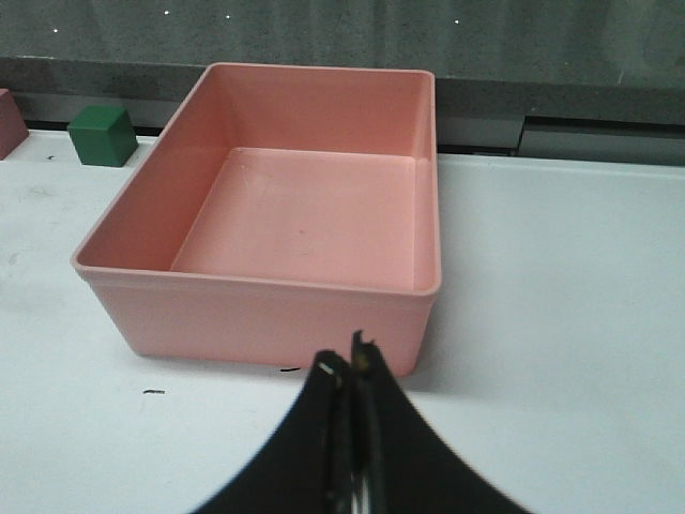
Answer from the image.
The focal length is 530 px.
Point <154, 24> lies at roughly 672 mm from the camera.
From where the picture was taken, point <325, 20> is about 680 mm away.
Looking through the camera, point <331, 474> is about 71 mm away.
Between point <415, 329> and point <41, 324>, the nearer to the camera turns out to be point <415, 329>.
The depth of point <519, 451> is 353 mm.
